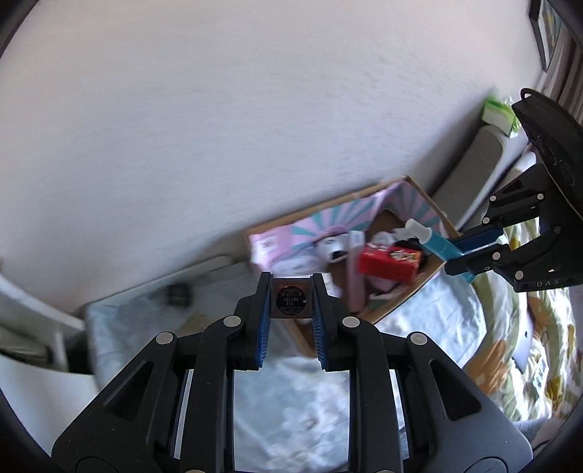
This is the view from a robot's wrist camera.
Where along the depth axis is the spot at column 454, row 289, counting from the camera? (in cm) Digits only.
38
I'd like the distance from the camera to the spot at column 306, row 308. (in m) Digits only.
0.11
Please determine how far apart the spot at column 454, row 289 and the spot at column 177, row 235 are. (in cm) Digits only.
52
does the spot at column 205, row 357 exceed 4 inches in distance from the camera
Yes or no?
No
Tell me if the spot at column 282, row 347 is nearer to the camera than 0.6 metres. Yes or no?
Yes
